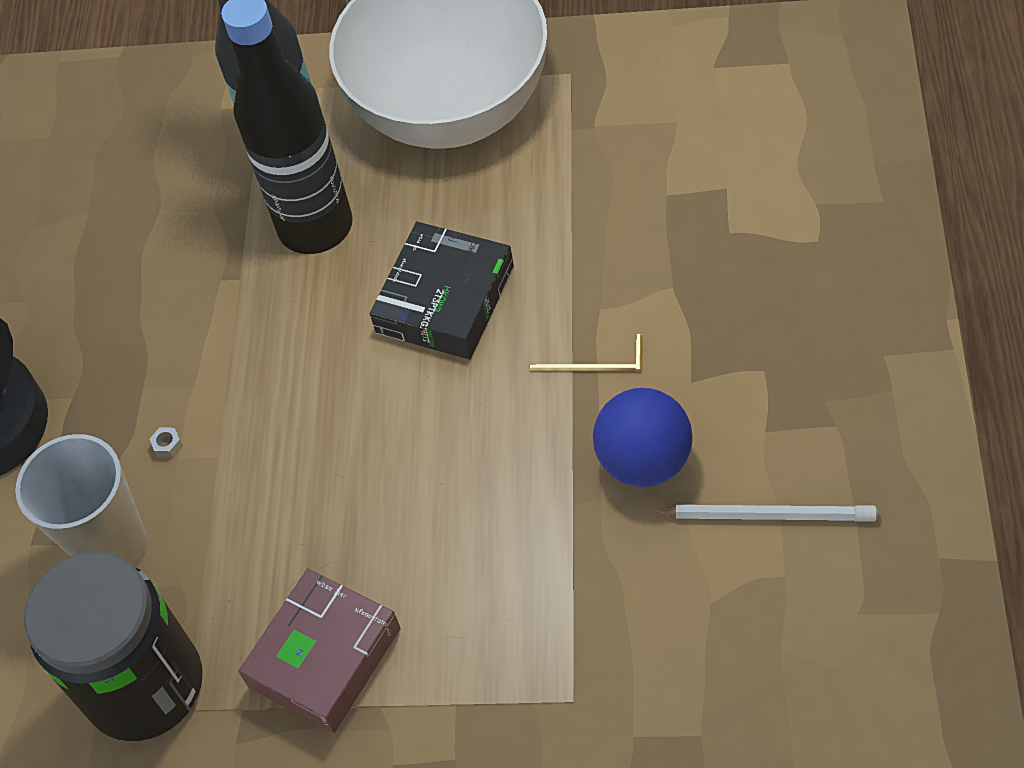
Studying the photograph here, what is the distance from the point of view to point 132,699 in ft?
3.38

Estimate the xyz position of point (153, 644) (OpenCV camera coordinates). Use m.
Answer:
(-0.216, 0.157, 1.010)

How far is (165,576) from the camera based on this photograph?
1.15 metres

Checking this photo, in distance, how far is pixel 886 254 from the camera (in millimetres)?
1230

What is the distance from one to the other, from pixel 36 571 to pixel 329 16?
161.5 cm

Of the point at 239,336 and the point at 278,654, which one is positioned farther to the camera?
the point at 239,336

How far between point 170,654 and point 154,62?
1.896 feet

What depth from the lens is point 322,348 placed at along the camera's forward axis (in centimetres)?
123.5

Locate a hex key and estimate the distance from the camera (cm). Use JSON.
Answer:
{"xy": [598, 367], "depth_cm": 119.8}

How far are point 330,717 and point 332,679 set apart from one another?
2.4 centimetres

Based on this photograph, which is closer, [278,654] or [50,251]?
[278,654]

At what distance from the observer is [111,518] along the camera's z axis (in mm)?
1086

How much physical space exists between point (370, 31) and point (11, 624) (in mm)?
537

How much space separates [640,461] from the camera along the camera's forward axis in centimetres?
110.1

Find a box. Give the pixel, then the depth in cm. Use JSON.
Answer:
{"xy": [320, 650], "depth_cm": 107.7}

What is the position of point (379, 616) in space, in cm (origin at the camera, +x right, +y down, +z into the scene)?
(-8.6, 15.0, 108.6)

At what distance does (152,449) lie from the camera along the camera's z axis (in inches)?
47.45

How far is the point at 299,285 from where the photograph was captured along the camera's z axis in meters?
1.27

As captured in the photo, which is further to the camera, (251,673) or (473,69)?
(473,69)
